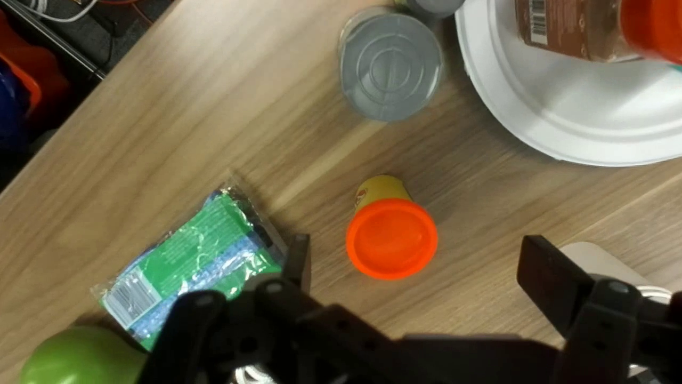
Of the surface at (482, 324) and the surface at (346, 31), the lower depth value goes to the surface at (346, 31).
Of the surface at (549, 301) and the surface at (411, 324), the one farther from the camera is the surface at (411, 324).
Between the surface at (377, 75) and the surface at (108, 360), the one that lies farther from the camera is the surface at (108, 360).
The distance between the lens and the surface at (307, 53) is 224 millimetres.
